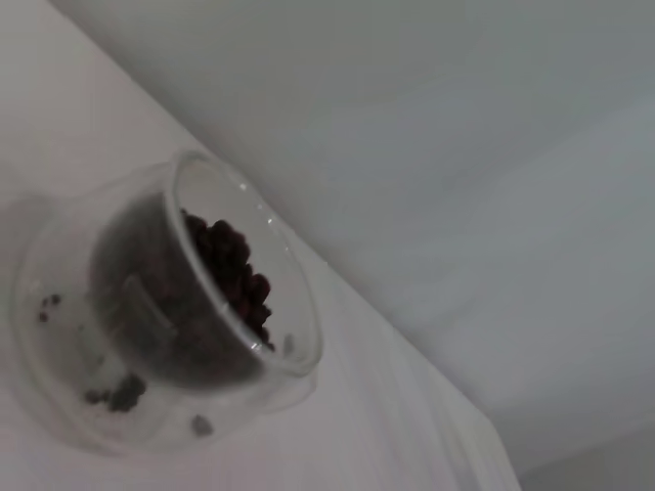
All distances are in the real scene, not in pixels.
The direct distance between the spot at pixel (605, 159) and the spot at pixel (612, 74) works out to 9.4 cm.
From the viewpoint of this photo, the spot at pixel (69, 396) is 21.4 cm away.
In this image, the depth of the spot at pixel (605, 159) is roughly 56.4 cm.
The distance from the spot at pixel (593, 447) to the spot at pixel (590, 79) is 80.5 cm.
The spot at pixel (489, 419) has a depth from the camera of 91.8 cm.
